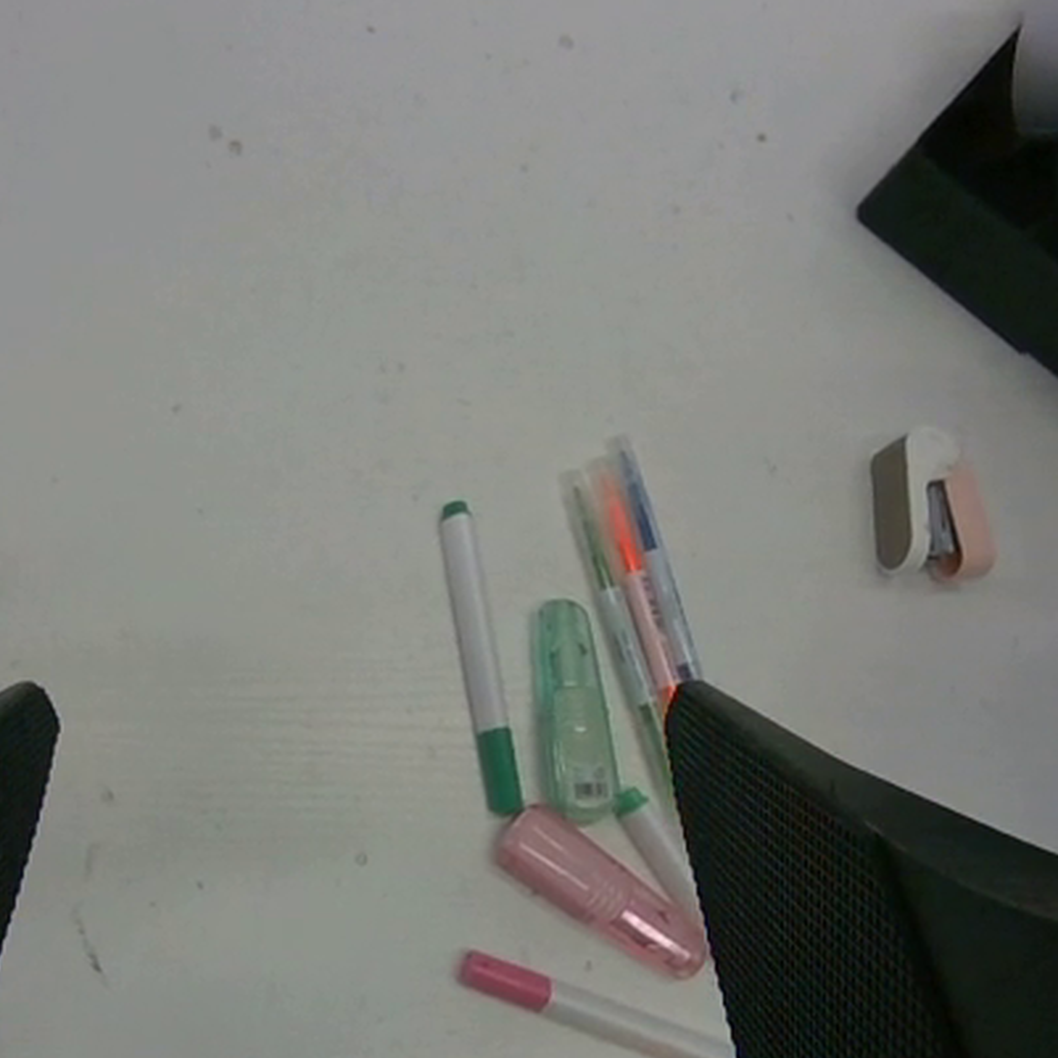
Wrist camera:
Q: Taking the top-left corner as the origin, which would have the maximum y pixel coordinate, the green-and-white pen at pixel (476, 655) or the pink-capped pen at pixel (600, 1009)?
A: The pink-capped pen.
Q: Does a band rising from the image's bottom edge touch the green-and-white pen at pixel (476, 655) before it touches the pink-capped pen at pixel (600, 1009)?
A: No.
